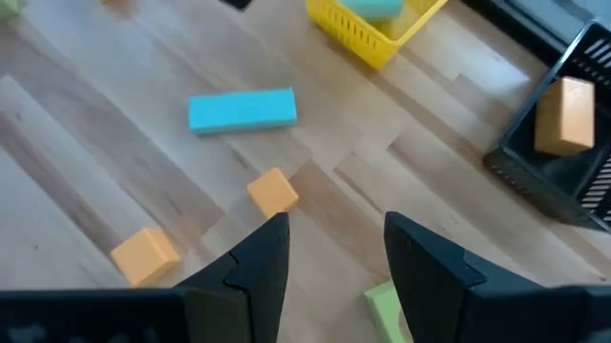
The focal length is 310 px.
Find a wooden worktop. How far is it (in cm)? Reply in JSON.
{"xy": [114, 163], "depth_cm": 25.8}
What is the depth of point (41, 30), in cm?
28.3
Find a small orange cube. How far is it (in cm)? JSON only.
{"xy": [274, 191], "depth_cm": 23.1}
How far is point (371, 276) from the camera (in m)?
0.251
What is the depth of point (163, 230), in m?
0.248
